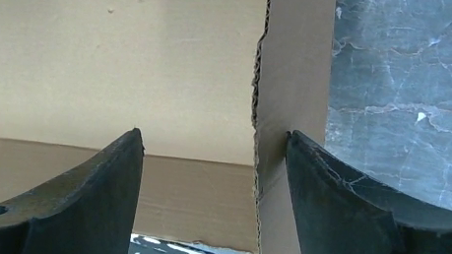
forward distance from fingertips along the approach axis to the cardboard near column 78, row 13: 12.5cm
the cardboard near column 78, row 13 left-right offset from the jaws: left 9.1cm
